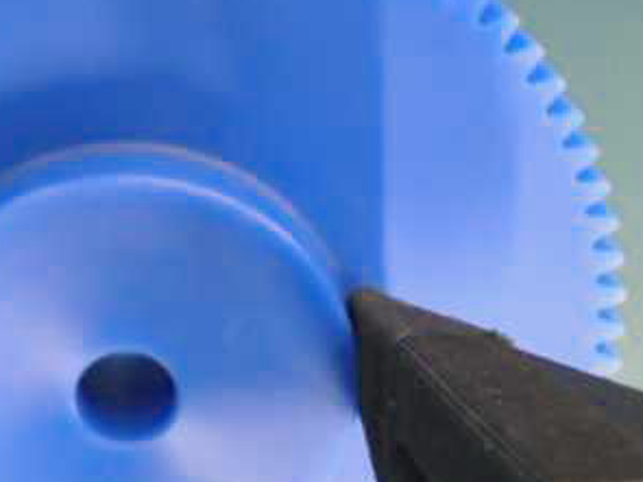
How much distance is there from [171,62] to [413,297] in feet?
0.141

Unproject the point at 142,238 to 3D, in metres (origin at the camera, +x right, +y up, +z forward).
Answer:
(-0.020, 0.000, 0.156)

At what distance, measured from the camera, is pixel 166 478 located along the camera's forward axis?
16.7cm

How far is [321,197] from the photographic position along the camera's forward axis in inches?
6.80

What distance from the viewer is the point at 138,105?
0.166m

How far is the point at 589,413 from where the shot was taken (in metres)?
0.116

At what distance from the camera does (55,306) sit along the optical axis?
0.157m

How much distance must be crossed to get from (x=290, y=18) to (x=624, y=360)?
0.451 ft

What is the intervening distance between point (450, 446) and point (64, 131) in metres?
0.066

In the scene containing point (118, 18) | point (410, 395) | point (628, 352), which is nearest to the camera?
point (410, 395)

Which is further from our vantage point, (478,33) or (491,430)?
(478,33)

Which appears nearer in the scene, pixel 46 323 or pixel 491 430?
pixel 491 430

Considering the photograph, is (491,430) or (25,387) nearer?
(491,430)

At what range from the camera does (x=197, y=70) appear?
16.6 centimetres

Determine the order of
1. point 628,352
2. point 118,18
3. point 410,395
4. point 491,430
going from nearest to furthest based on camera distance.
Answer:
point 491,430 → point 410,395 → point 118,18 → point 628,352

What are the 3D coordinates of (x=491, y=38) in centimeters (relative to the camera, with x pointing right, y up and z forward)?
(2.0, 2.4, 16.9)

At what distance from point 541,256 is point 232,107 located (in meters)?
0.044

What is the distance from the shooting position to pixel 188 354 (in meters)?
0.162

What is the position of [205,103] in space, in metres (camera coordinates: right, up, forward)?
(-0.014, 0.017, 0.167)

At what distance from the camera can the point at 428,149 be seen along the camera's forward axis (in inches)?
6.81

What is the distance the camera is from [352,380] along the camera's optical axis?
0.541 feet

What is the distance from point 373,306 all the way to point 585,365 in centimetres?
3.8

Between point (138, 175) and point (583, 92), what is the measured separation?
12.7 cm
